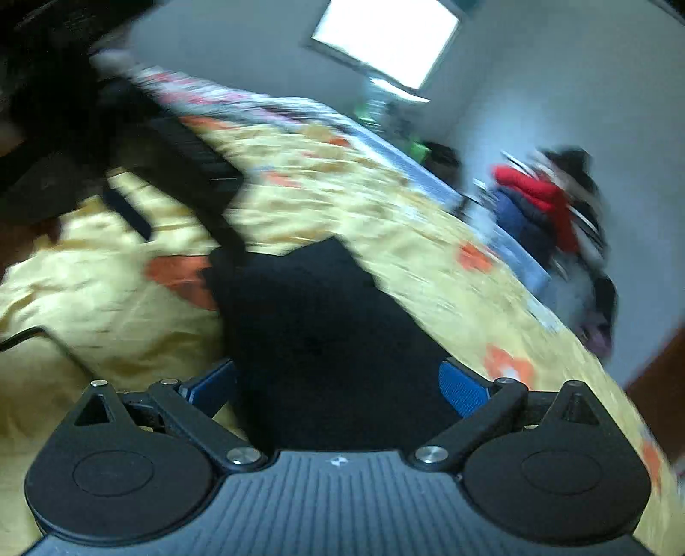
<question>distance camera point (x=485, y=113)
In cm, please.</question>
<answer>It's roughly 254.8 centimetres from the lens.</answer>
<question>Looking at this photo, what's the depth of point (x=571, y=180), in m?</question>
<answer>Somewhere near 1.674 metres.</answer>
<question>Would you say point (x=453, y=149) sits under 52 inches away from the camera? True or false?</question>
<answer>False.</answer>
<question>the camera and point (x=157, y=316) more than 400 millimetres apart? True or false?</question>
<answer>False.</answer>
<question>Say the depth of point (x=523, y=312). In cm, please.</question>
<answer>Point (x=523, y=312) sits about 53.3 centimetres away.</answer>
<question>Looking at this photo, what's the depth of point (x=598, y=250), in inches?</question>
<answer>67.1 inches.</answer>
